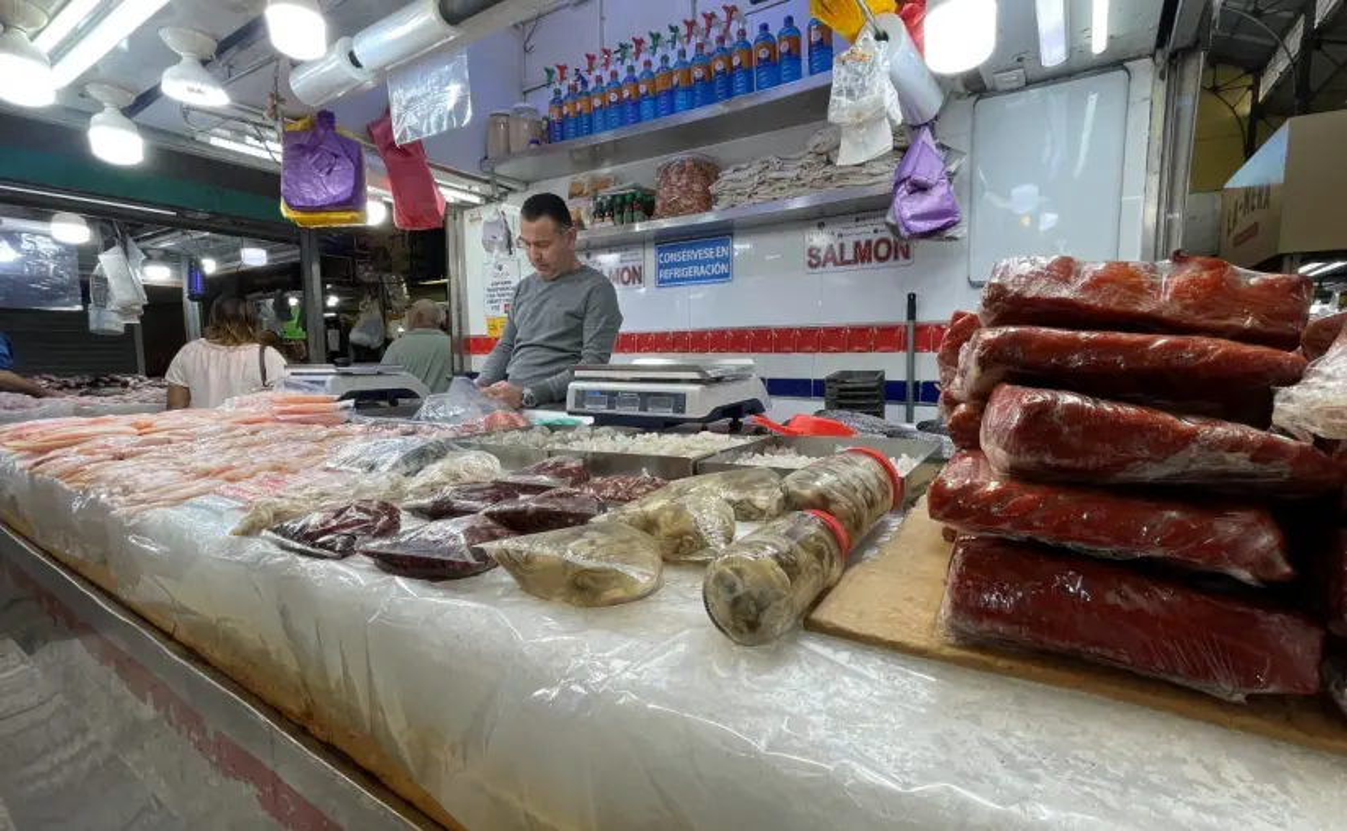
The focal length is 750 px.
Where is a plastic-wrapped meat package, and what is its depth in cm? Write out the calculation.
Location: (1127, 621)
Opposite edges: (947, 578), (1316, 666)
Size in pixels = √((1316 − 947)² + (666 − 578)²) = 379 px
True size ≈ 27.8 cm
Depth = focal length × true size ÷ size in pixels = 750 × 27.8 ÷ 379 = 55.0 cm
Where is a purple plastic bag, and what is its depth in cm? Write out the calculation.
Location: (921, 191)
Opposite edges: (921, 237), (923, 124)
Size in pixels = √((923 − 921)² + (237 − 124)²) = 113 px
True size ≈ 31.6 cm
Depth = focal length × true size ÷ size in pixels = 750 × 31.6 ÷ 113 = 209.7 cm
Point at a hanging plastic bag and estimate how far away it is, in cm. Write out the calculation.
Location: (864, 102)
Opposite edges: (862, 162), (864, 30)
Size in pixels = √((864 − 862)² + (162 − 30)²) = 132 px
True size ≈ 30.8 cm
Depth = focal length × true size ÷ size in pixels = 750 × 30.8 ÷ 132 = 175.0 cm
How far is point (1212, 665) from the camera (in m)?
0.53
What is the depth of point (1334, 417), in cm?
49.4
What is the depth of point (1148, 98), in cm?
206.7
